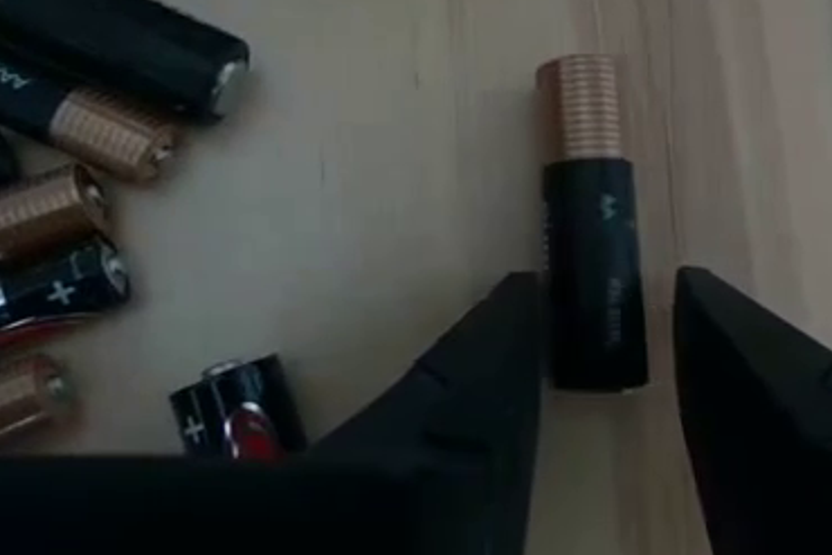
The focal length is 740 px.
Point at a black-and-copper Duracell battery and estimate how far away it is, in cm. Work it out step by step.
Position in the image: (590, 196)
Endpoints: (581, 56), (600, 390)
Size in the image = sqrt((600 - 581)^2 + (390 - 56)^2) = 335 px
Real size ≈ 4.8 cm
Distance = focal length * real size / size in the image = 740 * 4.8 / 335 = 10.6 cm
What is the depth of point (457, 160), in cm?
11.5
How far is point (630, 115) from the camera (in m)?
0.121
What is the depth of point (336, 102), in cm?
11.3
